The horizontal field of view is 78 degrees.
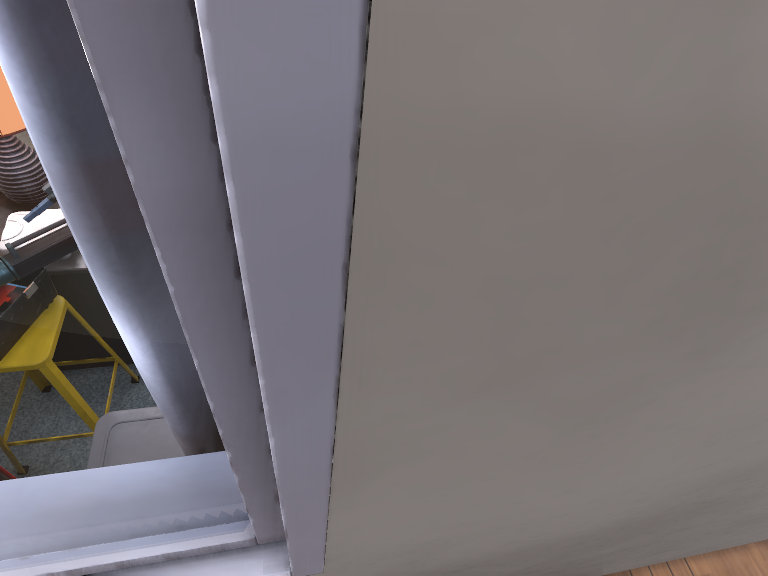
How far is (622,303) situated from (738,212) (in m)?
0.08

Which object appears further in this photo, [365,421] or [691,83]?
[365,421]

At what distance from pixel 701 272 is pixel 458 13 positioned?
0.23 m

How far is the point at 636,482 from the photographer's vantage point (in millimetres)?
695

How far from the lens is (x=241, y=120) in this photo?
0.526 feet

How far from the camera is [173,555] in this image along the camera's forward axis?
0.70 m

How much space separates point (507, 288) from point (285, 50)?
0.17 m

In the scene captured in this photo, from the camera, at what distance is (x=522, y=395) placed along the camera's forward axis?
0.38 meters

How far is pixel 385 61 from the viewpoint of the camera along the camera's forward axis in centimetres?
15.4

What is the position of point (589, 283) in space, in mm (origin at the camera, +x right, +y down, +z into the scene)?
(118, -3, 275)

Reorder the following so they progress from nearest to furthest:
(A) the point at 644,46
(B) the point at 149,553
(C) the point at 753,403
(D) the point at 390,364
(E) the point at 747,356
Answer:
1. (A) the point at 644,46
2. (D) the point at 390,364
3. (E) the point at 747,356
4. (C) the point at 753,403
5. (B) the point at 149,553

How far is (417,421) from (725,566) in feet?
7.30

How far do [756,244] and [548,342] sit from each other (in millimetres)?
129

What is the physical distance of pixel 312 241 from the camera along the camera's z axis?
0.685 feet

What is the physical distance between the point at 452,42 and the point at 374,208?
0.07 metres

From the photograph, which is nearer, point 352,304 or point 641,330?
point 352,304

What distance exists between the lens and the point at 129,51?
0.18m

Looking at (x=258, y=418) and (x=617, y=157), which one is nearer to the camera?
(x=617, y=157)

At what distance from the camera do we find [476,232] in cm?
22.4

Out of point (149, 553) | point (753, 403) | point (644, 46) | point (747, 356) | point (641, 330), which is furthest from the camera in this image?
point (149, 553)

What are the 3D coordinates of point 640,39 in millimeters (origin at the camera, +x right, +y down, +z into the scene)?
(89, -86, 165)

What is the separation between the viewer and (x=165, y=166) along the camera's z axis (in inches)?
8.58

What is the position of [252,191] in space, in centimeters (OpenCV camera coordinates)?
(-5.0, -3.7, 18.3)
